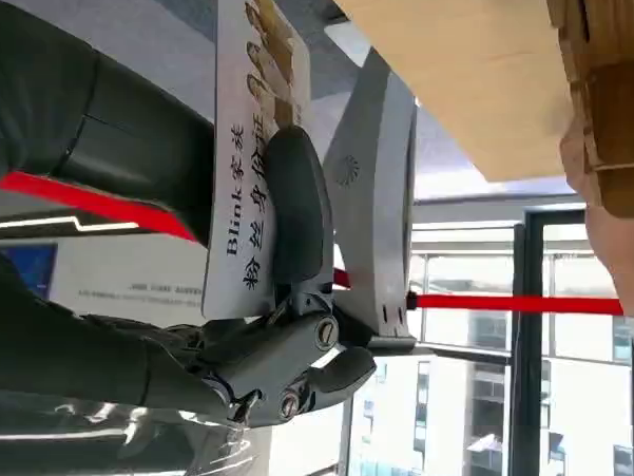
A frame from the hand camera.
Of the surface at (173, 247) and the surface at (466, 442), which is a longer way from the camera? Answer: surface at (173, 247)
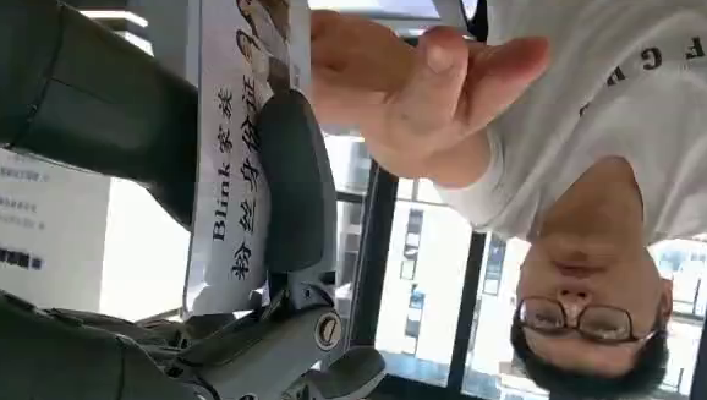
Of the surface at (103, 302) and the surface at (382, 288), which is a longer way from the camera? Answer: surface at (382, 288)
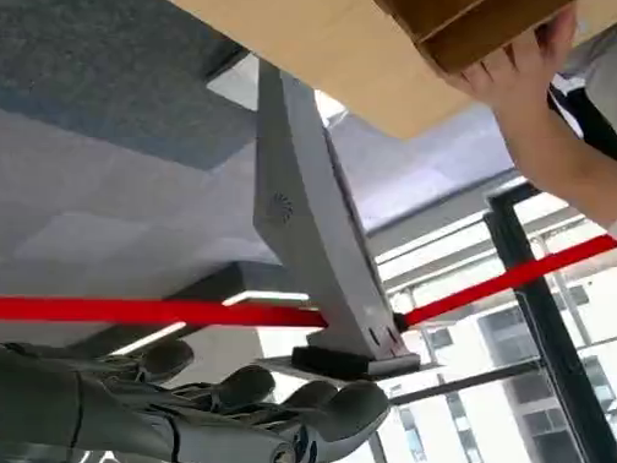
Of the surface at (97, 337) and the surface at (197, 64), which is a longer way from the camera? Answer: surface at (97, 337)
